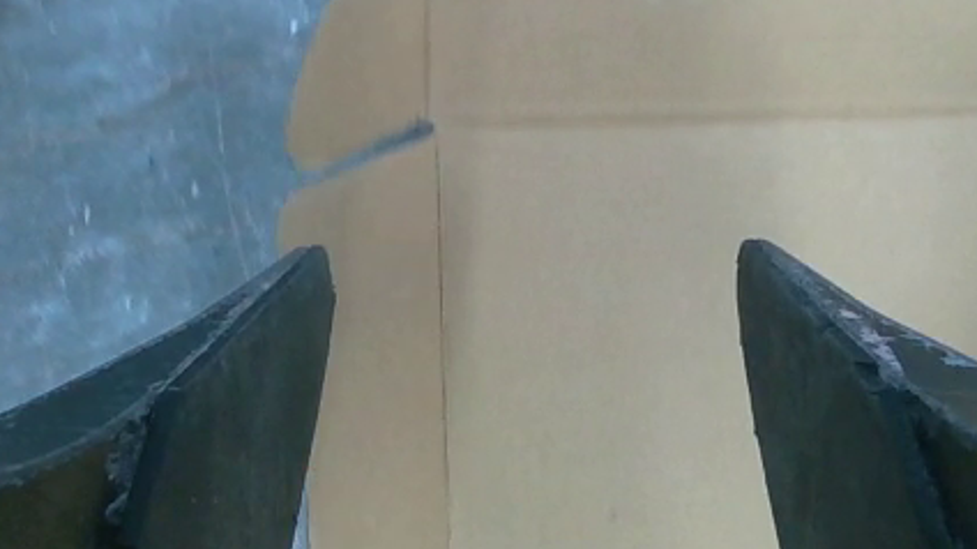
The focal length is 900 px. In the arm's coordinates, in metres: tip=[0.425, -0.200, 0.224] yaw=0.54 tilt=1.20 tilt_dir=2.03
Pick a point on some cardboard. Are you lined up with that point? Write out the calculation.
Cardboard: at (955, 111)
Spot straight below the gripper: (427, 365)
Offset right in the picture ≈ 0.149 m
Offset up in the picture ≈ 0.066 m
Picture right, in the arm's axes = (cos(yaw), sin(yaw)) = (cos(0.54), sin(0.54)) = (0.858, 0.514)
Picture up, in the arm's axes = (-sin(yaw), cos(yaw)) = (-0.514, 0.858)
Move = offset right · picture right + offset up · picture up = 0.149 · (0.858, 0.514) + 0.066 · (-0.514, 0.858) = (0.094, 0.133) m
New position = tip + move = (0.425, -0.200) + (0.094, 0.133) = (0.519, -0.067) m
Distance to move = √(0.094² + 0.133²) = 0.163 m
Lined up (within 0.02 m)? 0.163 ≥ 0.02, so no
